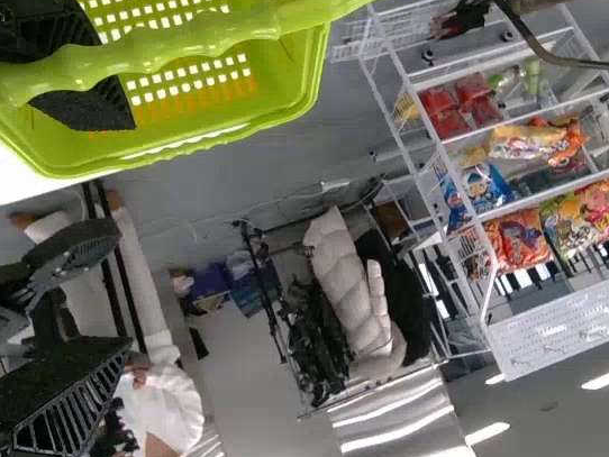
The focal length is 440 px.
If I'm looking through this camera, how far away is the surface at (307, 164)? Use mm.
2961 mm
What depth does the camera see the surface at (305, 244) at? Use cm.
344.8 cm
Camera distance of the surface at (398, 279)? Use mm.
3431 mm
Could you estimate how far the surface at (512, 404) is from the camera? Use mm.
5862 mm
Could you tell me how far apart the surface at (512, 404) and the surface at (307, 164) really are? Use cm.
483.8 cm
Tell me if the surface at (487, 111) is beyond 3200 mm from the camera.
no
